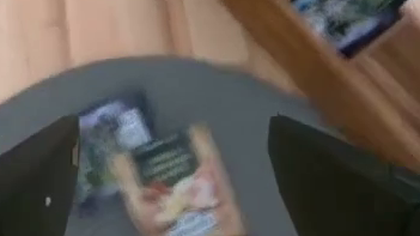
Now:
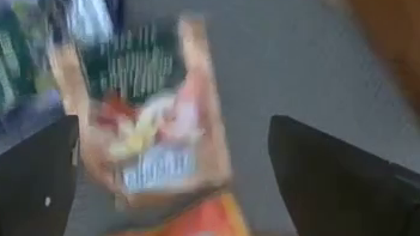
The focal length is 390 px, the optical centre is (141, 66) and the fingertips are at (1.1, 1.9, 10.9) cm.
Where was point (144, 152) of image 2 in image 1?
[179, 217]
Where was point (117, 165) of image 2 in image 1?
[161, 229]
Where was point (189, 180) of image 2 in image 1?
[214, 234]
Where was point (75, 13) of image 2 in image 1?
[124, 131]
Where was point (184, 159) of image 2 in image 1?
[208, 220]
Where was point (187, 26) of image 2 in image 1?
[195, 128]
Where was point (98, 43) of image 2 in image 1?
[140, 149]
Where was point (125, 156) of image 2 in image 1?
[165, 222]
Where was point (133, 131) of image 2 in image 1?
[169, 204]
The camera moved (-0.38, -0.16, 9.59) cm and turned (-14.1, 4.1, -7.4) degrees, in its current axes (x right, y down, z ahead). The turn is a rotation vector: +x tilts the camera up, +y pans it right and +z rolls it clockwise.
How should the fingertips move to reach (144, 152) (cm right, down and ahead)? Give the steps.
Match in image 1: (179, 217)
Lens distortion: small
With the camera's turn undone = (179, 217) rotated by (14.1, -4.1, 7.4) degrees = (137, 116)
Disparity in y = 116 - 152 = -36 px
Pixels from centre = 116 - 66 = 50 px
Depth = (focal length × move down - pixels from centre × move ahead) / disparity = (390 × (-0.16) - 50 × 9.59) / (-36) = (-62.4 - 479.5) / (-36) = -541.9 / (-36) = 15.1 cm
Right of the camera = (x - centre x) × depth / focal length = (144 - 141) × 15.1 / 390 = 0.1 cm
Down from the camera = (y - centre y) × depth / focal length = (152 - 66) × 15.1 / 390 = 3.3 cm
From the fingertips = (right, down, depth) - fingertips = (0.1, 3.3, 15.1) - (1.1, 1.9, 10.9) = (-1.0, 1.4, 4.2) cm
Between the fingers? no
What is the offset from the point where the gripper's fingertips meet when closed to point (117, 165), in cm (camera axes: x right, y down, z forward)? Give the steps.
Match in image 1: (161, 229)
Lens distortion: small
With the camera's turn undone = (161, 229) rotated by (14.1, -4.1, 7.4) degrees = (119, 124)
Disparity in y = 124 - 165 = -41 px
Pixels from centre = 124 - 66 = 58 px
Depth = (focal length × move down - pixels from centre × move ahead) / disparity = (390 × (-0.16) - 58 × 9.59) / (-41) = (-62.4 - 556.22) / (-41) = -618.62 / (-41) = 15.1 cm
Right of the camera = (x - centre x) × depth / focal length = (117 - 141) × 15.1 / 390 = -0.9 cm
Down from the camera = (y - centre y) × depth / focal length = (165 - 66) × 15.1 / 390 = 3.8 cm
From the fingertips = (right, down, depth) - fingertips = (-0.9, 3.8, 15.1) - (1.1, 1.9, 10.9) = (-2.0, 1.9, 4.2) cm
Between the fingers? no
